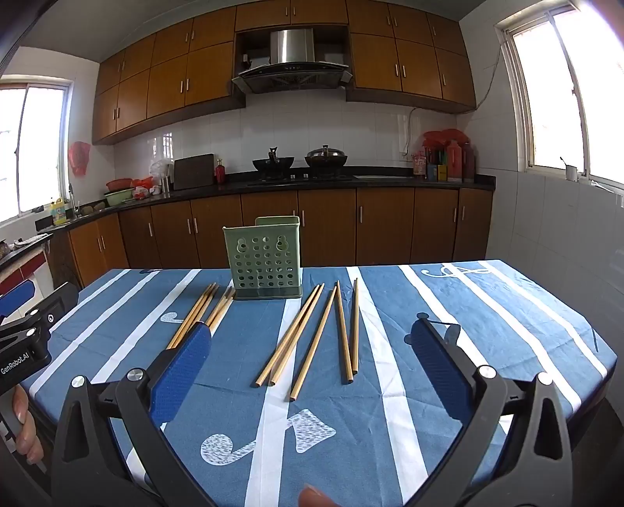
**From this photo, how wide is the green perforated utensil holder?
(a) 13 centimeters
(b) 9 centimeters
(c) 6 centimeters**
a

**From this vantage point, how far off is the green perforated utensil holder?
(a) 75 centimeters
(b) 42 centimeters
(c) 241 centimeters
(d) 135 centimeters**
b

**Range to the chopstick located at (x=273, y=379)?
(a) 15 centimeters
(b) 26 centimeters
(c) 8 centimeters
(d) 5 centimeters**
b

